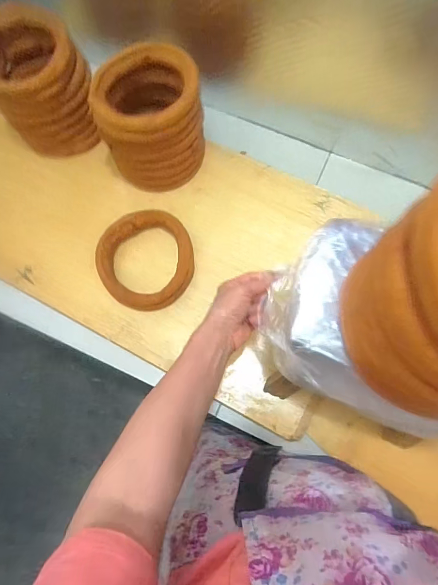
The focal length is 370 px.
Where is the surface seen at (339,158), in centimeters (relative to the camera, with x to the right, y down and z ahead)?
(22.0, -24.4, 67.0)

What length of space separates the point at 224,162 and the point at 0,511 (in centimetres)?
146.0

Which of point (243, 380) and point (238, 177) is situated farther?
point (238, 177)

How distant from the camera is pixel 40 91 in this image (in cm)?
55.5

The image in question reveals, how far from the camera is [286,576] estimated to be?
0.673 ft

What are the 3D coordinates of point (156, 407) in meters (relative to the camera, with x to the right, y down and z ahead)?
(-0.061, 0.112, 0.360)

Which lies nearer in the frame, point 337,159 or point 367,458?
point 367,458

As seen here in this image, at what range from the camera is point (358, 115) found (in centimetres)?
67.1

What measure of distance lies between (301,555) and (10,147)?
804 millimetres

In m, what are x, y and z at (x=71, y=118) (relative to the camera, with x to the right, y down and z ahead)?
(-0.244, -0.288, 0.607)

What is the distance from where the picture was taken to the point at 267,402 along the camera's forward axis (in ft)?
1.835

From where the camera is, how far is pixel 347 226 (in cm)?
38.0

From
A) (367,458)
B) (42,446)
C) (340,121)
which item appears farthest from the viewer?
(42,446)

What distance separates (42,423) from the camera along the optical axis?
1399 mm

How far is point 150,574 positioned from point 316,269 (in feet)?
0.925

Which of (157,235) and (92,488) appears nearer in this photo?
(92,488)

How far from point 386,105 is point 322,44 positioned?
15.6 cm

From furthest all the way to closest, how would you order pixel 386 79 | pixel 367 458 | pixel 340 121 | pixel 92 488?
pixel 340 121, pixel 386 79, pixel 367 458, pixel 92 488

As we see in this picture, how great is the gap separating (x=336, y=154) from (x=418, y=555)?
24.58 inches

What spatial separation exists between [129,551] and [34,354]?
132.5 cm

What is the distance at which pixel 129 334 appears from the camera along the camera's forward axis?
23.35 inches

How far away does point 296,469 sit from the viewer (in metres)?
0.397

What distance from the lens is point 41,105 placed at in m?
0.571
